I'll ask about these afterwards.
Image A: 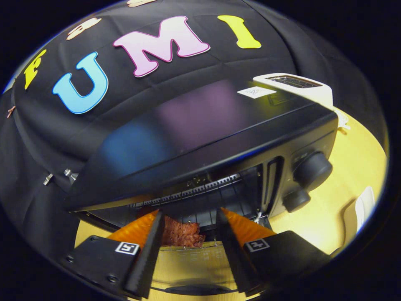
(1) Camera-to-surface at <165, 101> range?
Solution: 55.2 centimeters
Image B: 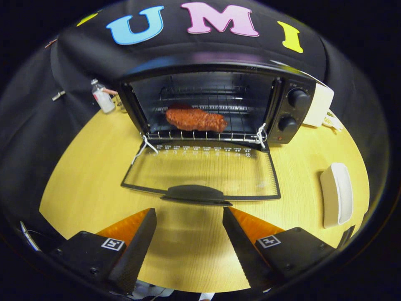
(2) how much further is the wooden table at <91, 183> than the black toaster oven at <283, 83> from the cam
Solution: 9.9 centimeters
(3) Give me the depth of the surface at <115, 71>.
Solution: 54.6 centimeters
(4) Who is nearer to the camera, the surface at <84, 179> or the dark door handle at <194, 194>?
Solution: The dark door handle at <194, 194>
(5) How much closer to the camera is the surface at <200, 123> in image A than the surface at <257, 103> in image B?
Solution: 13.6 centimeters
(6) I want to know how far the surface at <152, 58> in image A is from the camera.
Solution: 42.3 centimeters
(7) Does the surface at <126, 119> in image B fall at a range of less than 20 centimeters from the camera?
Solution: No
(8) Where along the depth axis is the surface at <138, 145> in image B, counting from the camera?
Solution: 31.9 centimeters
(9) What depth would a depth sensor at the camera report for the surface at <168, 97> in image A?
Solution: 54.5 centimeters
